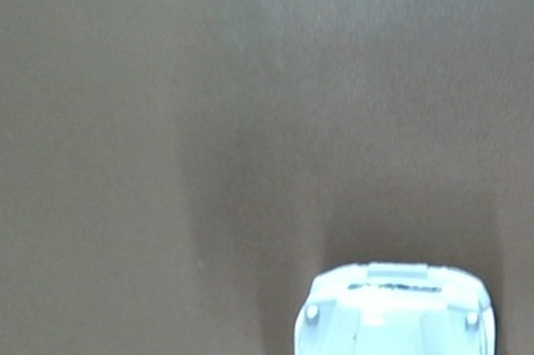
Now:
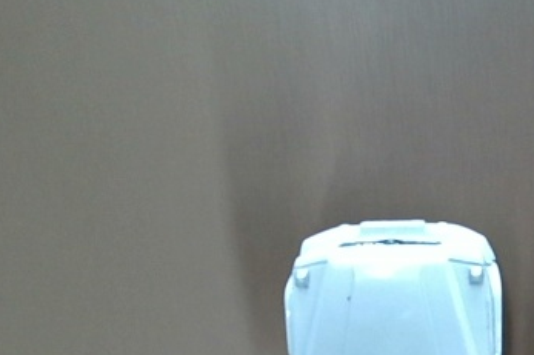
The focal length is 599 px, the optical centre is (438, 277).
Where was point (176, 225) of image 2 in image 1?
out of view
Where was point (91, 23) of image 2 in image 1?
out of view
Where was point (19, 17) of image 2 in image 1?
out of view
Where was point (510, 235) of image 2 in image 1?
out of view
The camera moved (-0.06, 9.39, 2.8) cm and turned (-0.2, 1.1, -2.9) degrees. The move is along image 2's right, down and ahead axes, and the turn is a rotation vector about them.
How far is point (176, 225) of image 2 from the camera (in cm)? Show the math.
Match in image 1: out of view, so can't triangulate
Depth ≈ 15.8 cm
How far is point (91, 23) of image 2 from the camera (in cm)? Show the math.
Match in image 1: out of view, so can't triangulate
Depth ≈ 14.9 cm
